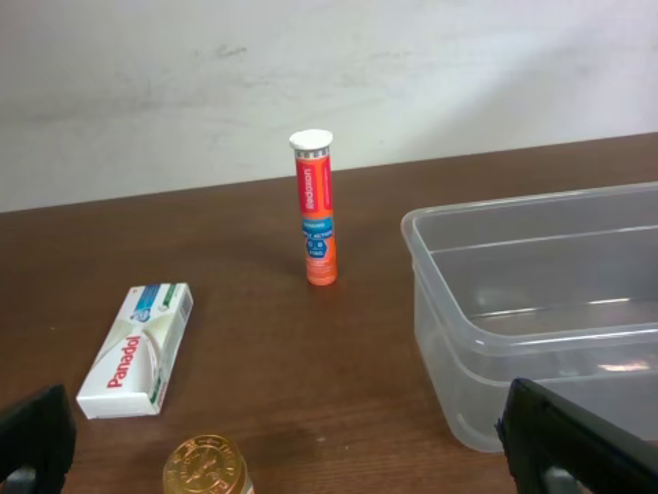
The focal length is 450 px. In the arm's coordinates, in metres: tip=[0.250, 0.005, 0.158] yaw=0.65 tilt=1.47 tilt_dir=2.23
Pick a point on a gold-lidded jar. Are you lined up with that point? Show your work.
Gold-lidded jar: pixel (206, 468)
Spot straight below the gripper: below the picture
Gap right in the picture ≈ -0.052 m
Gap up in the picture ≈ 0.061 m
Picture right, in the arm's axes = (cos(yaw), sin(yaw)) = (cos(0.65), sin(0.65)) = (0.796, 0.605)
Picture up, in the arm's axes = (-sin(yaw), cos(yaw)) = (-0.605, 0.796)
Move = gap right × picture right + gap up × picture up = -0.052 × (0.796, 0.605) + 0.061 × (-0.605, 0.796) = (-0.078, 0.017) m
Goal = tip + move = (0.250, 0.005) + (-0.078, 0.017) = (0.172, 0.022) m
Length of the move = √((-0.078)² + 0.017²) = 0.080 m
Lined up (within 0.02 m)? 0.080 ≥ 0.02, so no
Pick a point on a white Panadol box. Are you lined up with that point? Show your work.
White Panadol box: pixel (124, 386)
Spot straight below the gripper: below the picture
Gap right in the picture ≈ -0.125 m
Gap up in the picture ≈ 0.139 m
Picture right, in the arm's axes = (cos(yaw), sin(yaw)) = (cos(0.65), sin(0.65)) = (0.796, 0.605)
Picture up, in the arm's axes = (-sin(yaw), cos(yaw)) = (-0.605, 0.796)
Move = gap right × picture right + gap up × picture up = -0.125 × (0.796, 0.605) + 0.139 × (-0.605, 0.796) = (-0.184, 0.035) m
Goal = tip + move = (0.250, 0.005) + (-0.184, 0.035) = (0.066, 0.040) m
Length of the move = √((-0.184)² + 0.035²) = 0.187 m
Lined up (within 0.02 m)? 0.187 ≥ 0.02, so no
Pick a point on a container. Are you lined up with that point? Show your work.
Container: pixel (572, 280)
Spot straight below the gripper: below the picture
Gap right in the picture ≈ 0.204 m
Gap up in the picture ≈ 0.213 m
Picture right, in the arm's axes = (cos(yaw), sin(yaw)) = (cos(0.65), sin(0.65)) = (0.796, 0.605)
Picture up, in the arm's axes = (-sin(yaw), cos(yaw)) = (-0.605, 0.796)
Move = gap right × picture right + gap up × picture up = 0.204 × (0.796, 0.605) + 0.213 × (-0.605, 0.796) = (0.034, 0.293) m
Goal = tip + move = (0.250, 0.005) + (0.034, 0.293) = (0.284, 0.298) m
Length of the move = √(0.034² + 0.293²) = 0.295 m
Lined up (within 0.02 m)? 0.295 ≥ 0.02, so no
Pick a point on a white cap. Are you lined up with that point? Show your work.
White cap: pixel (310, 139)
Spot straight below the gripper: below the picture
Gap right in the picture ≈ 0.012 m
Gap up in the picture ≈ 0.270 m
Picture right, in the arm's axes = (cos(yaw), sin(yaw)) = (cos(0.65), sin(0.65)) = (0.796, 0.605)
Picture up, in the arm's axes = (-sin(yaw), cos(yaw)) = (-0.605, 0.796)
Move = gap right × picture right + gap up × picture up = 0.012 × (0.796, 0.605) + 0.270 × (-0.605, 0.796) = (-0.154, 0.222) m
Goal = tip + move = (0.250, 0.005) + (-0.154, 0.222) = (0.096, 0.227) m
Length of the move = √((-0.154)² + 0.222²) = 0.270 m
Lined up (within 0.02 m)? 0.270 ≥ 0.02, so no
